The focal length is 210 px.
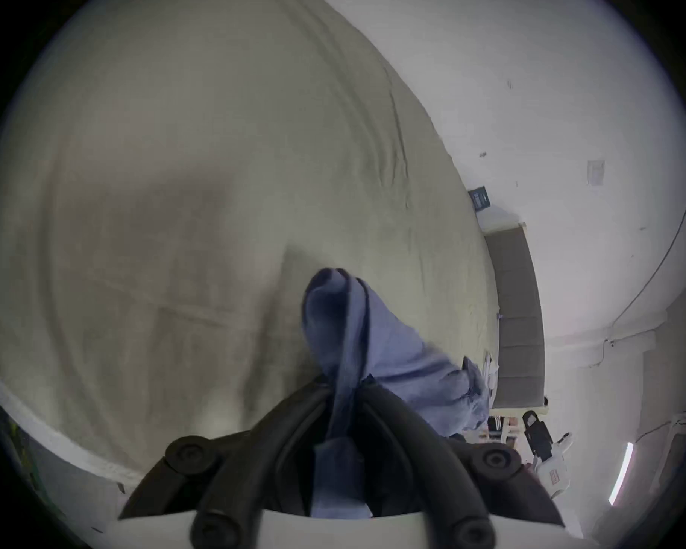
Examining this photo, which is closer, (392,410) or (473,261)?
(392,410)

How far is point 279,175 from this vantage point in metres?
0.145

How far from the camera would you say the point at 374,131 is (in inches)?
10.73

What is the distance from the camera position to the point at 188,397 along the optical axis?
8.0 cm

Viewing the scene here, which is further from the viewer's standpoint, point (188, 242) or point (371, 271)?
point (371, 271)

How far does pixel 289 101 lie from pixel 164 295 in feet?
0.653

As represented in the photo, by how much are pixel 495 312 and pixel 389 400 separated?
1.122m

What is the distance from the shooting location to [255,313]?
119mm

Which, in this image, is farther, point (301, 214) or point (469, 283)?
point (469, 283)

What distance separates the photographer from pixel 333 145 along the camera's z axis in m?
0.196

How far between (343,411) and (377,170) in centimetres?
26.3

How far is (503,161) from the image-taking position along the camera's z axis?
2.816 ft

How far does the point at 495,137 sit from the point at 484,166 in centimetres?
20.0

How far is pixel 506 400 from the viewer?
0.731m

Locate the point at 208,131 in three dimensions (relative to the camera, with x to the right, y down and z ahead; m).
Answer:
(-0.091, -0.097, 0.105)

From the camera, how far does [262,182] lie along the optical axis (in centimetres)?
13.4

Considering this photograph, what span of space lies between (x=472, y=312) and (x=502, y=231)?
1.056m

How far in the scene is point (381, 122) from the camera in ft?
1.002

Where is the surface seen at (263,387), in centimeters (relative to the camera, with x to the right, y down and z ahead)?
(-4.9, 6.8, 11.3)

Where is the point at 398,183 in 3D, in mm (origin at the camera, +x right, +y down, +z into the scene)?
(81, -136, 291)

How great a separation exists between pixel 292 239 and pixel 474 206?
1.441 metres

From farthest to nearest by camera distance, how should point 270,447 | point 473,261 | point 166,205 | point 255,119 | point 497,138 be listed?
point 497,138 → point 473,261 → point 255,119 → point 166,205 → point 270,447

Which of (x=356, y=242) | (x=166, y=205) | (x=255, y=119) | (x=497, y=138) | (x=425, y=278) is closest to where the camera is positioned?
(x=166, y=205)
